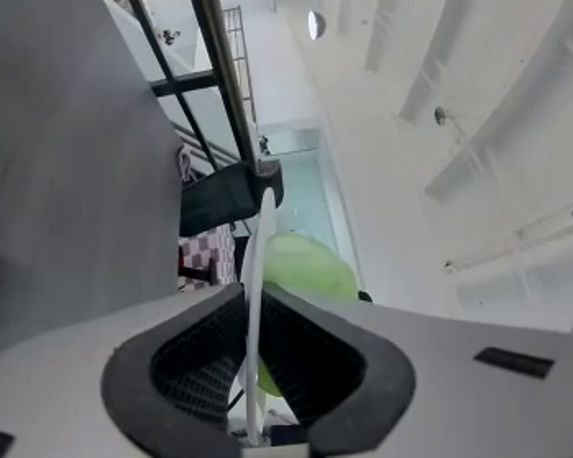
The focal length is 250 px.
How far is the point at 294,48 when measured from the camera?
17.188 feet

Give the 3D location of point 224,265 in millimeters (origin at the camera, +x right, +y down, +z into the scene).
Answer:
(-377, 231, 1532)

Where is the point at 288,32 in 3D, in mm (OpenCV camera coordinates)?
(187, -5264, 5366)

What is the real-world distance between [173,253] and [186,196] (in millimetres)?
414

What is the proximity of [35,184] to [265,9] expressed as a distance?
8113 millimetres

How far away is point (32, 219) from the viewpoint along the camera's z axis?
25.0 centimetres

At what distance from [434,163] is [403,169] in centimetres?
68.8

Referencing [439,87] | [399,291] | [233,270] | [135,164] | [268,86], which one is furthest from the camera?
[268,86]

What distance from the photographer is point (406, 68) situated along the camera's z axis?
347.2 centimetres

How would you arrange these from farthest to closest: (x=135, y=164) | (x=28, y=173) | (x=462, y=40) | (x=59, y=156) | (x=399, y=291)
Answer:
(x=399, y=291) → (x=462, y=40) → (x=135, y=164) → (x=59, y=156) → (x=28, y=173)

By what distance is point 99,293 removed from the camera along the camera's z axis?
392 millimetres

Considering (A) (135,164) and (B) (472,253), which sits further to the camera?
(B) (472,253)

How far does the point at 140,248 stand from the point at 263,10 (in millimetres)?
8005

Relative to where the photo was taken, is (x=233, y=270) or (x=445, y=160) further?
(x=445, y=160)

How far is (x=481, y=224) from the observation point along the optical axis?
2.912 meters

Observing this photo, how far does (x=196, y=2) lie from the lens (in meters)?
0.465

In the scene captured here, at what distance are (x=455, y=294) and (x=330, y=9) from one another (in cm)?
631.4

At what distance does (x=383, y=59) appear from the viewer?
399.7cm

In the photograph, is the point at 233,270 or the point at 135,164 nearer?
the point at 135,164

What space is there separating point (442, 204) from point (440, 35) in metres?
2.517

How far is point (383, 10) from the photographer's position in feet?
10.611

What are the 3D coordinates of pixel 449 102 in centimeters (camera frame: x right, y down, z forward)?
(238.1, -163.8, 295.4)

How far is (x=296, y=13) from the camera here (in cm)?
516.5
